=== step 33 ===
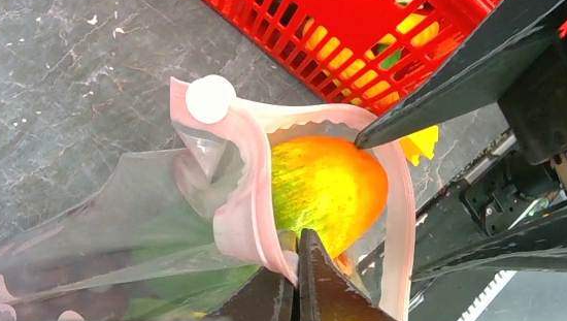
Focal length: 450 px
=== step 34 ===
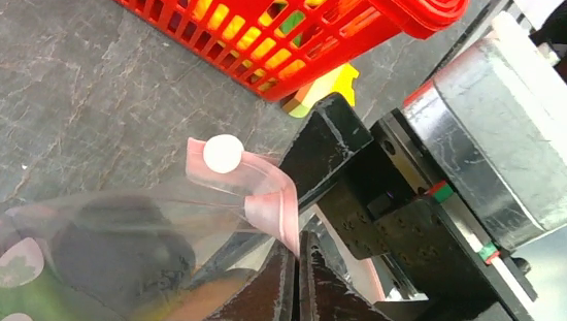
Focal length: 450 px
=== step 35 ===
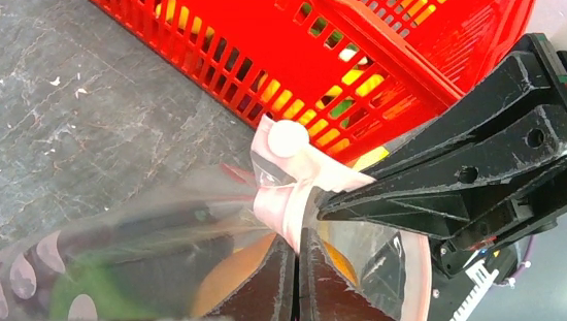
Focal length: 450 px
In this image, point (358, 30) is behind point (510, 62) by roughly 0.13 metres.
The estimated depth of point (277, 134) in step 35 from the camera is 0.19 metres.
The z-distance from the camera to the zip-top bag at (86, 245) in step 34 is 0.36 metres.
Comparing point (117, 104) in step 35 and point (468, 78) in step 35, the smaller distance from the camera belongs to point (468, 78) in step 35.
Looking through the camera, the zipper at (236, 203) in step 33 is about 0.14 metres away.
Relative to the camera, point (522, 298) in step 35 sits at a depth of 0.58 metres.
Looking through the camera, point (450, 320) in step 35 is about 0.52 metres away.
